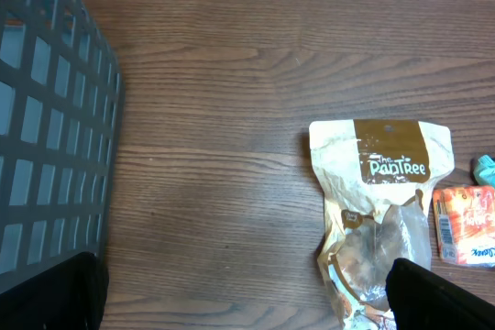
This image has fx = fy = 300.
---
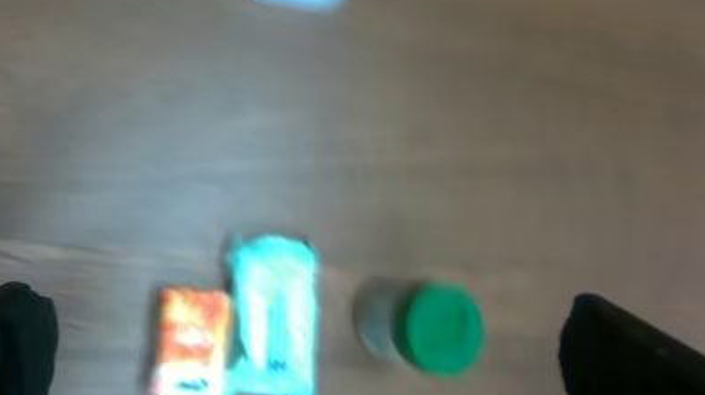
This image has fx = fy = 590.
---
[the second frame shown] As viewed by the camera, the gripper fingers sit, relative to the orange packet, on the right.
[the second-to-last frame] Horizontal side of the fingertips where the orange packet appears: right
